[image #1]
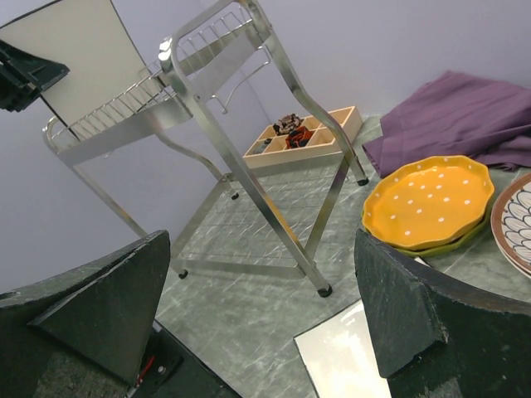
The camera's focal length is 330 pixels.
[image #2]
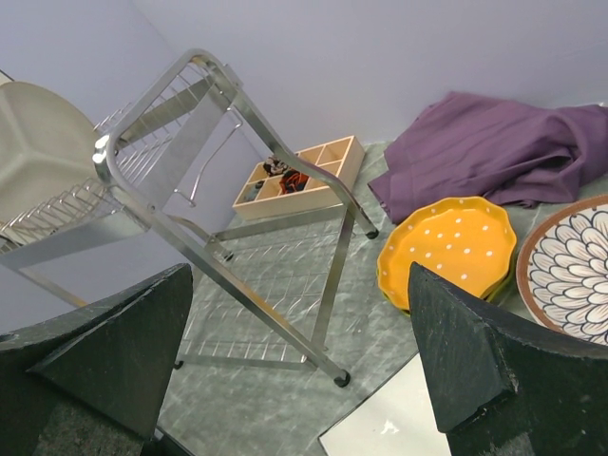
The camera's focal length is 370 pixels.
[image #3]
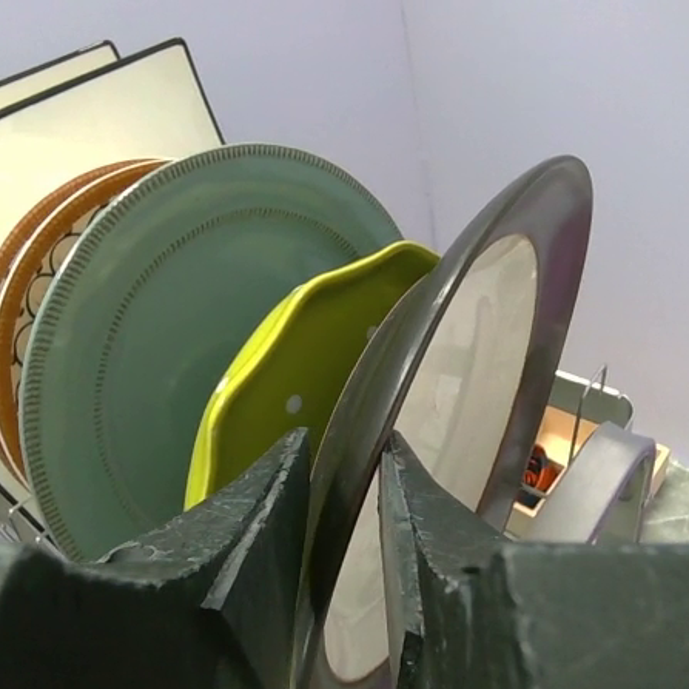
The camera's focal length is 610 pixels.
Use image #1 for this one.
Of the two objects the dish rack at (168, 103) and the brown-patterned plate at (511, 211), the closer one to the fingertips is the dish rack.
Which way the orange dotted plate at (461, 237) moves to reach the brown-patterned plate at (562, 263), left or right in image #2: right.
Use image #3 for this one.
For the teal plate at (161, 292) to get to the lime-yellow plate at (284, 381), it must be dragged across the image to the right.
